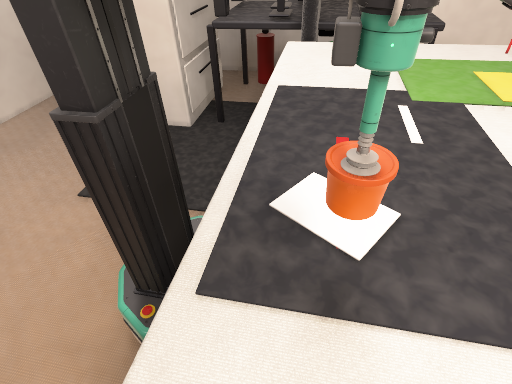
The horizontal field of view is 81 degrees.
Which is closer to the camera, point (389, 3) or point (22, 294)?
point (389, 3)

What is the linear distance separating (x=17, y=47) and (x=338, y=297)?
3.557m

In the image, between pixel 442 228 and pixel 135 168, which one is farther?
pixel 135 168

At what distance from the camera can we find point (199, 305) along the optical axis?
1.601ft

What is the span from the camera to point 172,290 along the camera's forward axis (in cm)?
51.1

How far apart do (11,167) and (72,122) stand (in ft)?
6.592

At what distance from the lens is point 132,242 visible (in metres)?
0.867

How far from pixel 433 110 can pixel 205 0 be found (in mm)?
2193

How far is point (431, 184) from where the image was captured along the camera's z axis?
69.7cm

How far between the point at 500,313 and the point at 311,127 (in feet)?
2.094

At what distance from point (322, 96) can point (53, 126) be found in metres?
2.501

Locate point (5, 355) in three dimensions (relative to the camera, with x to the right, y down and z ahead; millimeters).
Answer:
(-943, 615, 1137)

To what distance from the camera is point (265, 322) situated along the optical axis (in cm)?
46.3

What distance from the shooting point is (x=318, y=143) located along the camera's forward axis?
85.3cm

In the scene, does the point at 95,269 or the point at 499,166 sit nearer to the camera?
the point at 499,166

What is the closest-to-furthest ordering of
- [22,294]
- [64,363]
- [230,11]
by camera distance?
[64,363] → [22,294] → [230,11]

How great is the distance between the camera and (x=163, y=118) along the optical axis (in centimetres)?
88.7

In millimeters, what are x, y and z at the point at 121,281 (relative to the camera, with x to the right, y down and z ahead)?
(-481, 320, 1082)

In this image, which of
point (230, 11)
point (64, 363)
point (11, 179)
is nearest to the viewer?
point (64, 363)

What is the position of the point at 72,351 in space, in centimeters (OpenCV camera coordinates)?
(-69.3, 60.2, 114.1)

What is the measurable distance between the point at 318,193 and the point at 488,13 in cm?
336.4

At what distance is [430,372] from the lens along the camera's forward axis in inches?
15.86

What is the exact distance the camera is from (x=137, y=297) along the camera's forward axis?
102.9 centimetres
